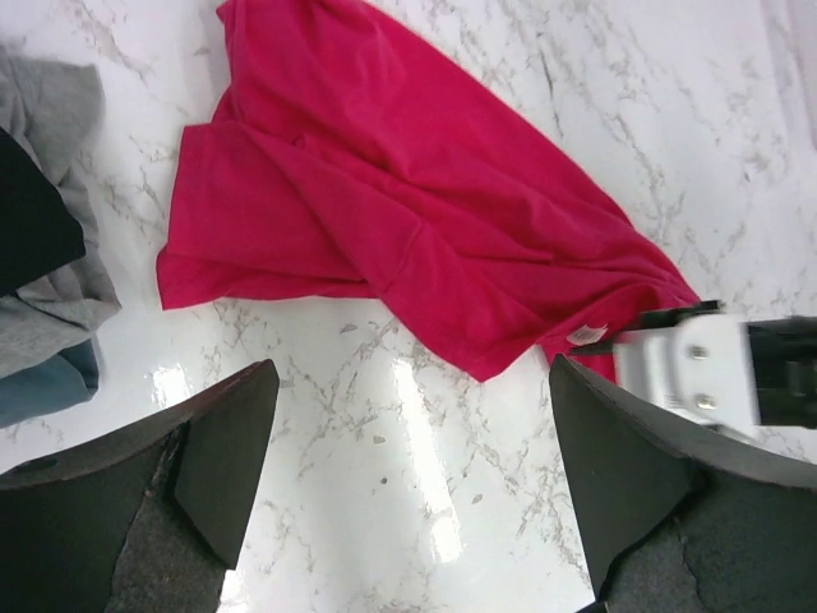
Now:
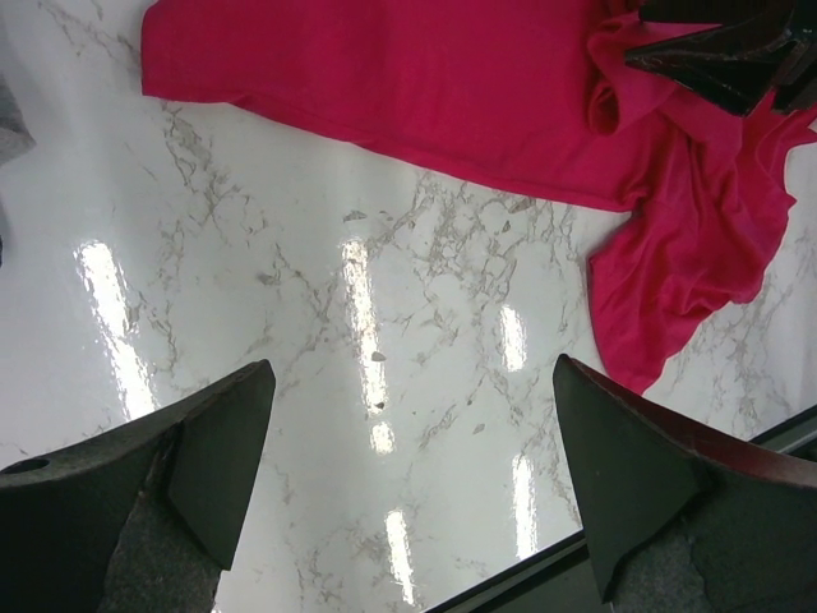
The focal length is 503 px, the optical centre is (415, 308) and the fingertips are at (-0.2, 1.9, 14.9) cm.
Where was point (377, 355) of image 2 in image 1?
[377, 438]
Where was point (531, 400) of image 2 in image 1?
[524, 470]
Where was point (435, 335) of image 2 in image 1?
[426, 417]
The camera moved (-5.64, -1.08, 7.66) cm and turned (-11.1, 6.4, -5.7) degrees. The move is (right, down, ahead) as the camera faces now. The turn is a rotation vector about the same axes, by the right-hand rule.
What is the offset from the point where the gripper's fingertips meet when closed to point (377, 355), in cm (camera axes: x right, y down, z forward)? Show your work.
Same point in image 1: (377, 438)
Lens distortion: small
Without the rotation = (377, 438) rotated by (11.1, -6.4, 5.7) degrees = (314, 332)
Shift in x = 314 - 377 = -63 px
Pixels from centre = 314 - 415 = -101 px
Depth = (focal length · move right - pixels from centre · move ahead) / shift = (503 · (-5.64) - (-101) · 7.66) / (-63) = (-2836.92 - (-773.66)) / (-63) = -2063.26 / (-63) = 32.8 cm
Right of the camera = (x - centre x) · depth / focal length = (377 - 415) · 32.8 / 503 = -2.5 cm
Down from the camera = (y - centre y) · depth / focal length = (355 - 308) · 32.8 / 503 = 3.1 cm
Offset = (right, down, depth) - fingertips = (-2.5, 3.1, 32.8) - (-0.2, 1.9, 14.9) = (-2.3, 1.2, 17.9) cm
Would the fingertips close on that exact spot? no
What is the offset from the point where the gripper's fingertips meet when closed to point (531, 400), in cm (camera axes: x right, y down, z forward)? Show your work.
Same point in image 1: (524, 470)
Lens distortion: small
Without the rotation = (524, 470) rotated by (11.1, -6.4, 5.7) degrees = (452, 373)
Shift in x = 452 - 531 = -79 px
Pixels from centre = 452 - 415 = 37 px
Depth = (focal length · move right - pixels from centre · move ahead) / shift = (503 · (-5.64) - 37 · 7.66) / (-79) = (-2836.92 - 283.42) / (-79) = -3120.34 / (-79) = 39.5 cm
Right of the camera = (x - centre x) · depth / focal length = (531 - 415) · 39.5 / 503 = 9.1 cm
Down from the camera = (y - centre y) · depth / focal length = (400 - 308) · 39.5 / 503 = 7.2 cm
Offset = (right, down, depth) - fingertips = (9.1, 7.2, 39.5) - (-0.2, 1.9, 14.9) = (9.3, 5.3, 24.6) cm
Would the fingertips close on that exact spot? no
